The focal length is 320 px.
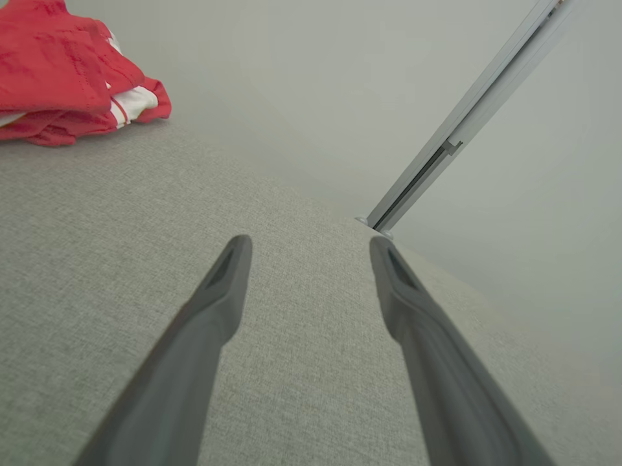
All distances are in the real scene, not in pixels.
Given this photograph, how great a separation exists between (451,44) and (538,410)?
0.58 meters

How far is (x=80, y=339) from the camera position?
16.7 centimetres

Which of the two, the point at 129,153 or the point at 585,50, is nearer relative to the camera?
the point at 129,153

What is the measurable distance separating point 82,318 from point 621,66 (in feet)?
2.88

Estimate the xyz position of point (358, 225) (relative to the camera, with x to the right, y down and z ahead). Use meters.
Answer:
(0.066, -0.010, 0.436)

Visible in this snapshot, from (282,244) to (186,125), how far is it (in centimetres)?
23.4

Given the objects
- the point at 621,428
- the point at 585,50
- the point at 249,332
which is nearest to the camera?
the point at 249,332

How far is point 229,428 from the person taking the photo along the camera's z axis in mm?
171

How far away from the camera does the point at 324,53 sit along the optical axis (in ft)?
1.93

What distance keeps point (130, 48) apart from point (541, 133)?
2.788 ft

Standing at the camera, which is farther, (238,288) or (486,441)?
(238,288)

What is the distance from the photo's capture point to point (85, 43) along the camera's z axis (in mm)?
245

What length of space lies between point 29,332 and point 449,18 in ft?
2.28

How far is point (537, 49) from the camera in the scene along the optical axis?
54.5 cm

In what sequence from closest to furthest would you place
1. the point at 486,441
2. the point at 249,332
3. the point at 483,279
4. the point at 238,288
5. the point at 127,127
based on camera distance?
1. the point at 486,441
2. the point at 238,288
3. the point at 249,332
4. the point at 127,127
5. the point at 483,279

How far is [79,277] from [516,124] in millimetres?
748

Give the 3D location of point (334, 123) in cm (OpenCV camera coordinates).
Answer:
(4.8, -22.8, 65.5)

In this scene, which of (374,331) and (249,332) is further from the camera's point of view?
(374,331)

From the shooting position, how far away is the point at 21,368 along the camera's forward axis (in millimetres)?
147

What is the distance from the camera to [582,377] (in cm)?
44.3

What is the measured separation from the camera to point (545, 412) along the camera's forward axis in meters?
0.32

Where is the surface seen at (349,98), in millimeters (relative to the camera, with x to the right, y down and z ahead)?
(77, -271, 626)

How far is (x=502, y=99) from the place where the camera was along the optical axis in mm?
600
